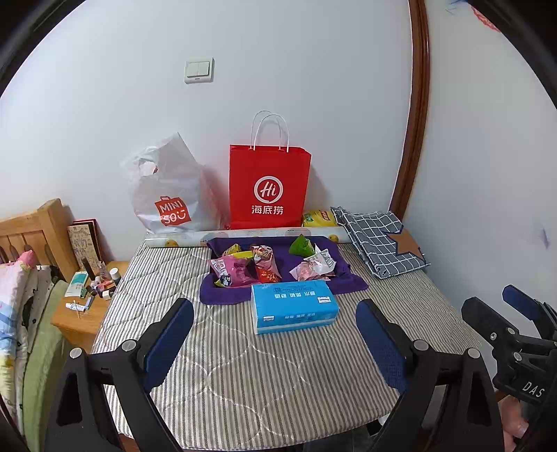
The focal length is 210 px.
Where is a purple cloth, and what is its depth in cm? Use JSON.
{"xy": [345, 283], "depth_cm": 47.2}
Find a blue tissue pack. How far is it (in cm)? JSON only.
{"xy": [281, 306], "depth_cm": 36.5}
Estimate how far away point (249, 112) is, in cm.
57.3
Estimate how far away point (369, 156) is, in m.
0.715
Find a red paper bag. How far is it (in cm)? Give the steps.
Pixel: (267, 176)
Edges: (229, 175), (308, 177)
Span in pixels = √((308 − 229)² + (177 − 175)²) = 79 px
Real span ≈ 22.6 cm
Depth = focal length × real span ÷ span in pixels = 210 × 22.6 ÷ 79 = 60.1 cm
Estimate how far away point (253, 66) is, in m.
0.486
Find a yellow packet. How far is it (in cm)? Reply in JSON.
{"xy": [314, 218], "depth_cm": 72.4}
